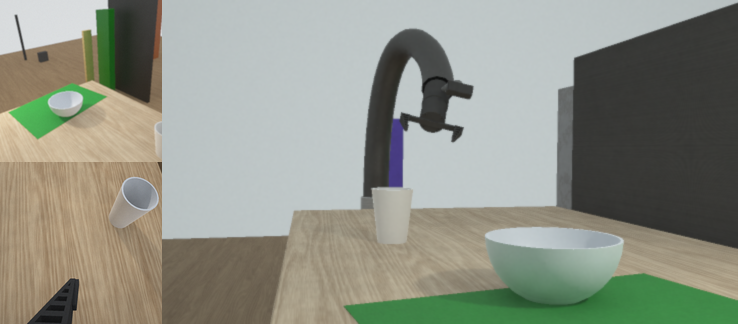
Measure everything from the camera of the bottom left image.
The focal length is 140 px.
Input: 10 cm — is the point at (x=33, y=283) closer than that to the camera? Yes or no?
Output: no
Input: How far back is the point at (x=21, y=166) relative to the point at (x=124, y=321), as seen by the camera? Answer in a sentence.
Output: That's about 7.8 cm.
Input: Checking: how far is the cup at (x=136, y=196) from my camera right now? Tell me briefly.
Output: 29.5 cm.
